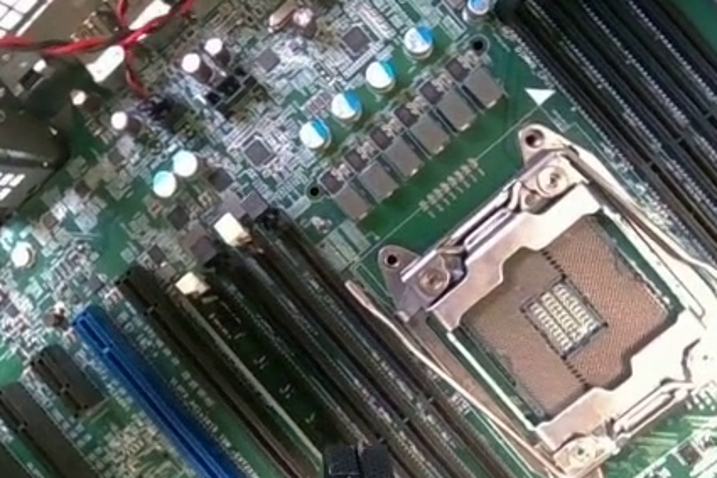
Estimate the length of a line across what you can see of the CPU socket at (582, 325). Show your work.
Physical size ≈ 8.2 cm
Endpoints: (476, 211), (665, 413)
Size in the image = √((665 − 476)² + (413 − 211)²) = 277 px
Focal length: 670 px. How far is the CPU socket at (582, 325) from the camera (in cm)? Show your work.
Distance = focal length × physical size ÷ size in the image = 670 × 8.2 ÷ 277 = 19.8 cm
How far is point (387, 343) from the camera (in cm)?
20.8
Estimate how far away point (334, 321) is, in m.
0.209
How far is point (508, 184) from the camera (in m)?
0.197
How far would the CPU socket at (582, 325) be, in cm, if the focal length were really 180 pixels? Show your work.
Distance = focal length × physical size ÷ size in the image = 180 × 8.2 ÷ 277 = 5.3 cm
